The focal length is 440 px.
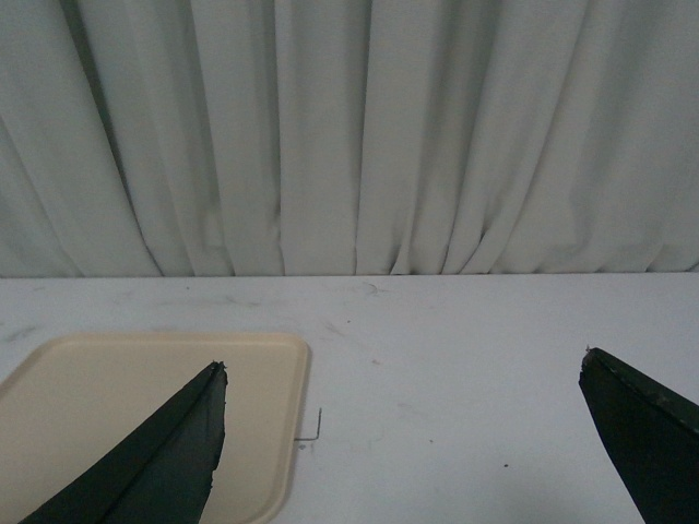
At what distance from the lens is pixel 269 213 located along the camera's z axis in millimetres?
561

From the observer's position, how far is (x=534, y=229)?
0.583 meters

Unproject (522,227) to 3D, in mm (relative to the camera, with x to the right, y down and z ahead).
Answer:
(231, -53, 581)

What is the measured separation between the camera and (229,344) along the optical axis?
0.505 m

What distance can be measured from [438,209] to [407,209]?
0.046 metres

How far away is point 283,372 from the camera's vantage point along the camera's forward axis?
46.6cm

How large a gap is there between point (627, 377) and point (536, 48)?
0.451 meters

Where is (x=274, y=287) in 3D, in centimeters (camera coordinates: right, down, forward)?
(-10.6, 2.9, 61.3)

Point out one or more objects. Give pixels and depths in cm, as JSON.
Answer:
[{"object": "plate", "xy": [132, 405], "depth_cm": 42.9}]

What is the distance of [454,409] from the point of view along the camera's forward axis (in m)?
0.423

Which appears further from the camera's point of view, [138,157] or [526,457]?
[138,157]

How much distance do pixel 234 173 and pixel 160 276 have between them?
0.227 m

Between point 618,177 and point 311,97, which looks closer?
point 311,97

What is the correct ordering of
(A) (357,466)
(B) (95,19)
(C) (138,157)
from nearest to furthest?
(A) (357,466)
(B) (95,19)
(C) (138,157)

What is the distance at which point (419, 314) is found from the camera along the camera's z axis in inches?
21.92

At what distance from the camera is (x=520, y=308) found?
56.7 cm

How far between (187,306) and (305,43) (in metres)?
0.356

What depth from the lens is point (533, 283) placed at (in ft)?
2.031
